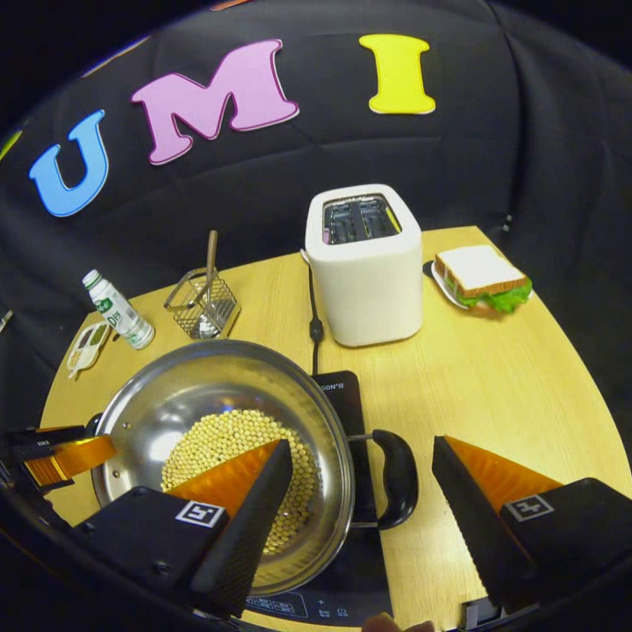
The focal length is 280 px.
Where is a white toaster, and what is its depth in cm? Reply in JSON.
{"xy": [362, 229], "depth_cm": 30.0}
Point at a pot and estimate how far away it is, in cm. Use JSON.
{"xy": [214, 376], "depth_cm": 25.0}
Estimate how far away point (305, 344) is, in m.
0.412
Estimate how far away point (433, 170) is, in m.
0.613
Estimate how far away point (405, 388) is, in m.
0.329
